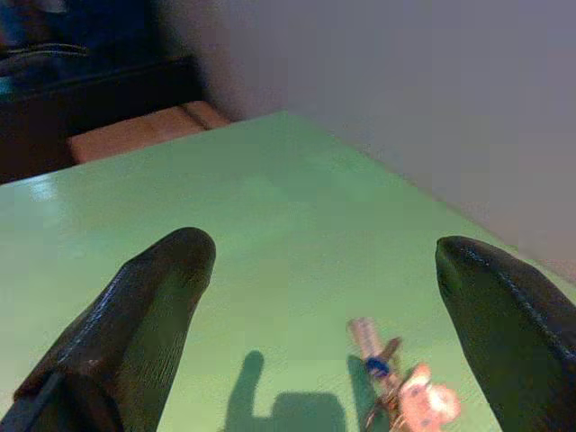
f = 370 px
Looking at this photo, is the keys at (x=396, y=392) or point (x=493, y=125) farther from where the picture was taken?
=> That would be point (x=493, y=125).
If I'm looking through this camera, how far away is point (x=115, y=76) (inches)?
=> Depth: 31.9 in.
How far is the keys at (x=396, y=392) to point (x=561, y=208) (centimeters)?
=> It comes to 22.3 cm.
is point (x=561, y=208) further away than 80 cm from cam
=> nope
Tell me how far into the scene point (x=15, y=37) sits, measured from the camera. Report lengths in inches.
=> 35.6 in, roughly.
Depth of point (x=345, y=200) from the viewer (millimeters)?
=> 444 mm.
